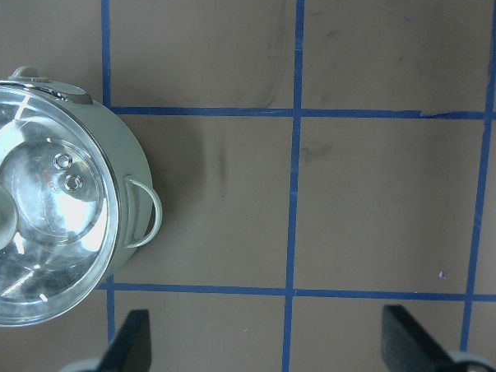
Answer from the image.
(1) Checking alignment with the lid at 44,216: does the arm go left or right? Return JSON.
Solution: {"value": "left"}
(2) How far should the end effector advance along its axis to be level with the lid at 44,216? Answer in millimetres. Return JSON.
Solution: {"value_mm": 289}
